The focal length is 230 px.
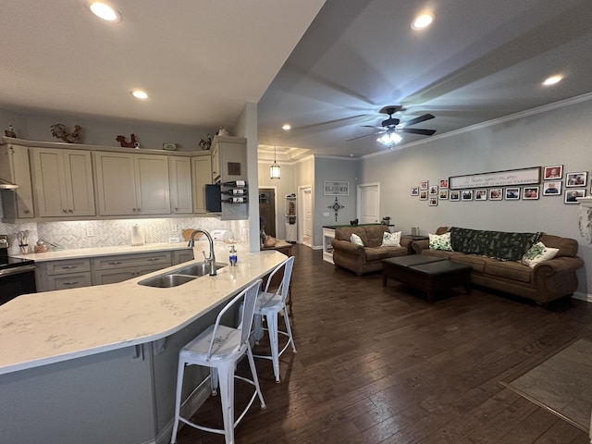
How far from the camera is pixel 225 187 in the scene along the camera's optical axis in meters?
3.03

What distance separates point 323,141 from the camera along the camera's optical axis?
5863mm

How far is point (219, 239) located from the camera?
4090mm

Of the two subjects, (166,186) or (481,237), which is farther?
(481,237)

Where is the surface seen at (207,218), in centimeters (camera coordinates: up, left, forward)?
(6, 158, 420)

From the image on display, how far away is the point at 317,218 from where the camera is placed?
300 inches

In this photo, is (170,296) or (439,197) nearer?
(170,296)

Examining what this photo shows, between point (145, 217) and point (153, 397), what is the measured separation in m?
2.98

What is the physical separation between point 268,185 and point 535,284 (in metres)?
7.17

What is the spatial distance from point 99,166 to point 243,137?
2170 millimetres

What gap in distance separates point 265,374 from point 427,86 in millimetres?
3917

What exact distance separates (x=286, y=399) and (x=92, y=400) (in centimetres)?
124

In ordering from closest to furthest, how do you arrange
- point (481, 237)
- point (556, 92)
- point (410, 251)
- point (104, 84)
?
point (104, 84), point (556, 92), point (481, 237), point (410, 251)

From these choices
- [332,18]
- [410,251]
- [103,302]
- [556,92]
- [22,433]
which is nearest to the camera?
[22,433]

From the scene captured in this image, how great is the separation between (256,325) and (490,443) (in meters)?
1.98

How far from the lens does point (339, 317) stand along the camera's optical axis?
3152mm

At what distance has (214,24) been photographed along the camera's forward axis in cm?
166

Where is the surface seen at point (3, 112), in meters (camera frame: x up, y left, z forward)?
(1.41, 3.77, 3.02)

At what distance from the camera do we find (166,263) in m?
3.52

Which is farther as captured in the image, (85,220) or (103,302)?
(85,220)

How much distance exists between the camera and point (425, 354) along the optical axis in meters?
2.37

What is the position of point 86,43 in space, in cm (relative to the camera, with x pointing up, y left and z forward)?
(140, 164, 184)

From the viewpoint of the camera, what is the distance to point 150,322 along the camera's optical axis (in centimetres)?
125
